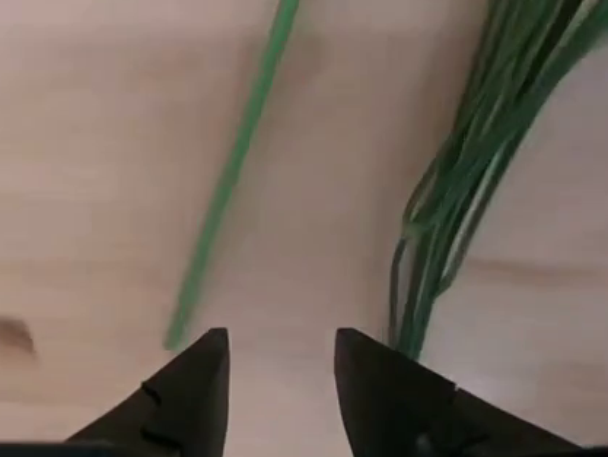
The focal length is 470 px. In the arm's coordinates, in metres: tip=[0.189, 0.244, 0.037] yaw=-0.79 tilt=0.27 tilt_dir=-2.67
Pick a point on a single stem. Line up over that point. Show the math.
Single stem: pixel (232, 175)
Going straight down, the gripper lands at: (281, 246)
Offset right in the image ~ -0.015 m
Offset up in the image ~ 0.022 m
Image right, in the arm's axes = (cos(yaw), sin(yaw)) = (cos(-0.79), sin(-0.79)) = (0.704, -0.710)
Image up, in the arm's axes = (-sin(yaw), cos(yaw)) = (0.710, 0.704)
Move = offset right * image right + offset up * image up = -0.015 * (0.704, -0.710) + 0.022 * (0.710, 0.704) = (0.005, 0.026) m
Target = tip + move = (0.189, 0.244) + (0.005, 0.026) = (0.194, 0.270) m
Distance to move = sqrt(0.005**2 + 0.026**2) = 0.026 m
Lined up already (within 0.02 m)? 0.026 >= 0.02, so no
